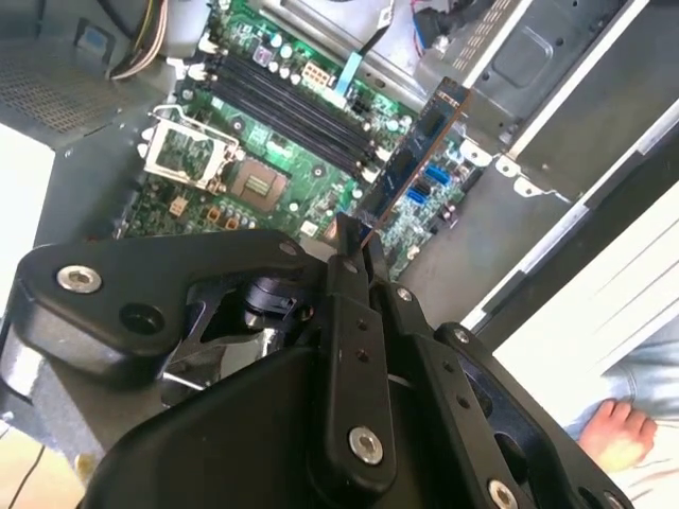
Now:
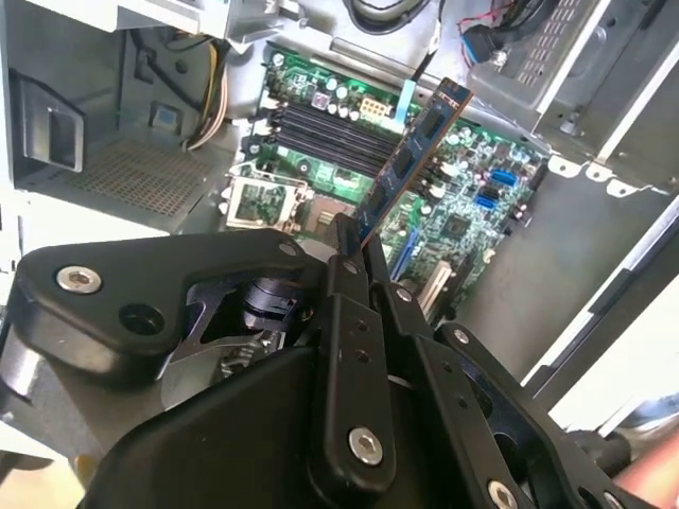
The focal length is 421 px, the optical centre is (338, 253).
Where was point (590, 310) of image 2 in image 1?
[483, 308]
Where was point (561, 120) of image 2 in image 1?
[501, 129]
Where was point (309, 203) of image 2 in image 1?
[238, 164]
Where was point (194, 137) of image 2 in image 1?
[121, 66]
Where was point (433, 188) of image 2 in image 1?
[366, 171]
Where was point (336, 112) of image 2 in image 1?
[277, 72]
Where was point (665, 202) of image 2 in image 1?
[565, 208]
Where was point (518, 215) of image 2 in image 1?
[446, 215]
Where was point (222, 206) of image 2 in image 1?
[141, 147]
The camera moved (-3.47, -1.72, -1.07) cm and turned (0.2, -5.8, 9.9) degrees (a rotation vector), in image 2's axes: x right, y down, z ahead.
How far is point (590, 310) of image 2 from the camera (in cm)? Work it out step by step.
Same point in image 1: (483, 308)
Lens distortion: small
Corrected for the turn = (483, 308) rotated by (-0.2, 5.8, -9.9) degrees = (540, 281)
Disparity in x = 540 - 590 = -50 px
Pixels from centre = 540 - 338 = 202 px
Depth = (focal length × move right - pixels from centre × move ahead) / disparity = (421 × (-3.47) - 202 × (-1.07)) / (-50) = (-1460.87 - (-216.14)) / (-50) = -1244.73 / (-50) = 24.9 cm
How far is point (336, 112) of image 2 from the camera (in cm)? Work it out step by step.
Same point in image 1: (277, 72)
Lens distortion: small
Corrected for the turn = (277, 72) rotated by (-0.2, 5.8, -9.9) degrees = (290, 85)
Disparity in x = 290 - 336 = -46 px
Pixels from centre = 290 - 338 = -48 px
Depth = (focal length × move right - pixels from centre × move ahead) / disparity = (421 × (-3.47) - (-48) × (-1.07)) / (-46) = (-1460.87 - 51.36) / (-46) = -1512.23 / (-46) = 32.9 cm
